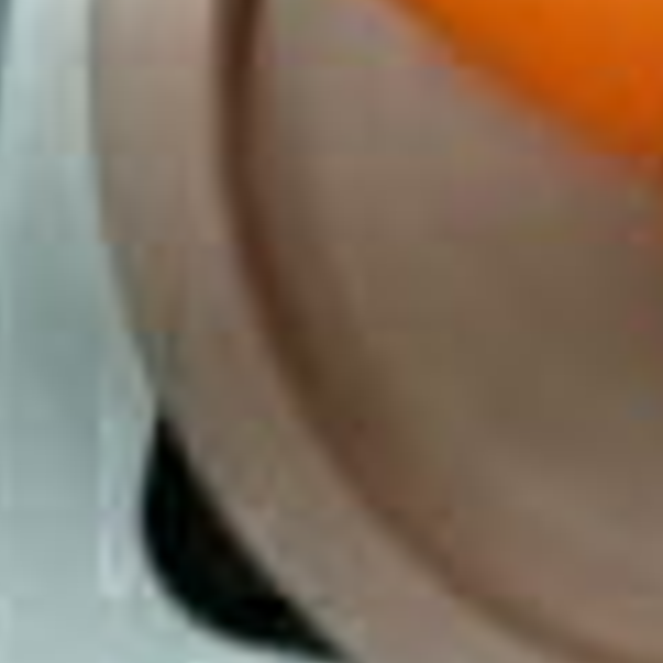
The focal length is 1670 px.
1. i need the depth for the plate near (436, 546)
0.155 meters.
2. Range to the spot at (447, 524)?
0.156 meters.
3. What's the depth to the spot at (425, 480)?
0.156 meters.
4. Find the distance between the spot at (314, 116) and the camera.
0.151 meters.
5. How far apart are the spot at (425, 480) and the spot at (535, 436) in real space, point to point?
0.011 meters.
6. The spot at (535, 436) — depth?
0.156 meters.
7. the depth at the spot at (16, 226)?
0.166 meters.
